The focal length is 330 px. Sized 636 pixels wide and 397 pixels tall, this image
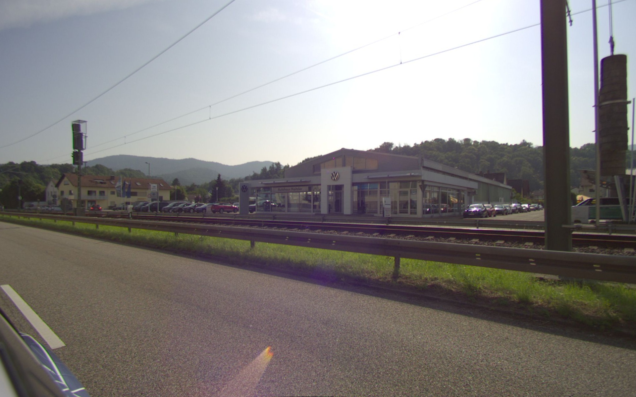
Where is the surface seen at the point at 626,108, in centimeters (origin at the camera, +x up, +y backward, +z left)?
(139, -532, -505)

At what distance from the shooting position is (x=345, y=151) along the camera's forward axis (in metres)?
33.4

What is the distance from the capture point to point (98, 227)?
54.6 feet

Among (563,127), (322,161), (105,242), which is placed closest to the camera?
(563,127)

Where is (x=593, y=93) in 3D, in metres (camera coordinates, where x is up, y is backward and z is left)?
(1.80, -5.91, -5.01)

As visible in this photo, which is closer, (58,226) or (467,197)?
(58,226)

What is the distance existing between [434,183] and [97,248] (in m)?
27.1

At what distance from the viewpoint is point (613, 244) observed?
7.49 meters

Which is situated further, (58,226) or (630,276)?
(58,226)

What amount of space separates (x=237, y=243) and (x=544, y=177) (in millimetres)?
7353

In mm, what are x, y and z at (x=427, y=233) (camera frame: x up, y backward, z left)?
(-1102, -10261, -3556)

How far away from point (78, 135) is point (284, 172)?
19924 millimetres

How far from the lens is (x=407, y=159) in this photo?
96.7 ft

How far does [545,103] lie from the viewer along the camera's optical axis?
6309 mm

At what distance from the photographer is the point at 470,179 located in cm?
4333

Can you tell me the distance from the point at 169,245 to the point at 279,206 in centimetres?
2948

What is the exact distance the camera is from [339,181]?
32203 millimetres

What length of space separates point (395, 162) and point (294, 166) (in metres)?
12.1

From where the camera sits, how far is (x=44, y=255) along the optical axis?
9.57 metres

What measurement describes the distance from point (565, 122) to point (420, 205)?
2320 cm

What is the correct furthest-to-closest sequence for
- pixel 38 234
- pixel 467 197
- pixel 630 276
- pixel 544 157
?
1. pixel 467 197
2. pixel 38 234
3. pixel 544 157
4. pixel 630 276

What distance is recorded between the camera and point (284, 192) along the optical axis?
38.1 m
